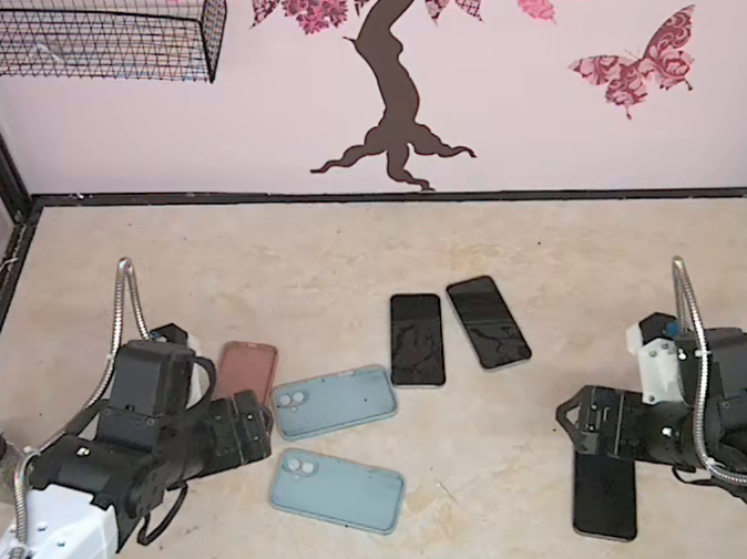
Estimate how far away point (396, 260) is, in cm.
116.3
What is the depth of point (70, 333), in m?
1.077
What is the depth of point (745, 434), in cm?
64.0
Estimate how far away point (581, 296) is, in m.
1.123
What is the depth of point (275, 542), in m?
0.900
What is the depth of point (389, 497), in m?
0.929
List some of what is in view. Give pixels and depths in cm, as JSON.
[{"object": "black phone tilted middle", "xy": [484, 314], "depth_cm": 108.3}, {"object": "black phone upright", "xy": [415, 320], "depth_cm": 109.2}]
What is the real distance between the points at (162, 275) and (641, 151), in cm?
74.7
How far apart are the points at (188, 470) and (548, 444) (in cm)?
46.4
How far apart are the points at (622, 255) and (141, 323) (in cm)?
72.6
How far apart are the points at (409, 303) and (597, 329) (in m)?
0.257
